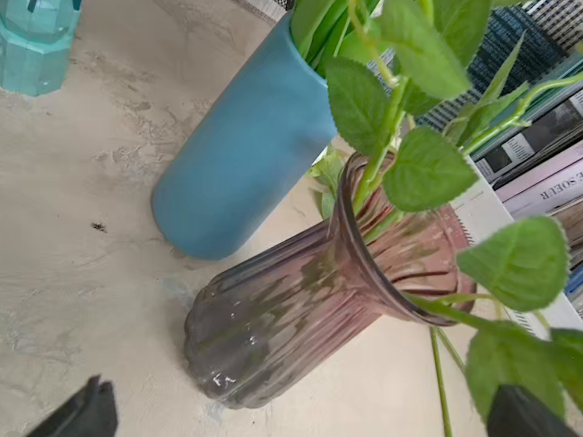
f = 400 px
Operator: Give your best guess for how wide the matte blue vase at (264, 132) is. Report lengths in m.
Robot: Approx. 0.078 m
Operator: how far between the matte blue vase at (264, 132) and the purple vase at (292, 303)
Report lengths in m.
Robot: Approx. 0.102 m
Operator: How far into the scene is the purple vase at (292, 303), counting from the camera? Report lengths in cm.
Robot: Approx. 23.5 cm
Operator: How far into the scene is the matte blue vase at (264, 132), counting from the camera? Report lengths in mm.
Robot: Approx. 260 mm
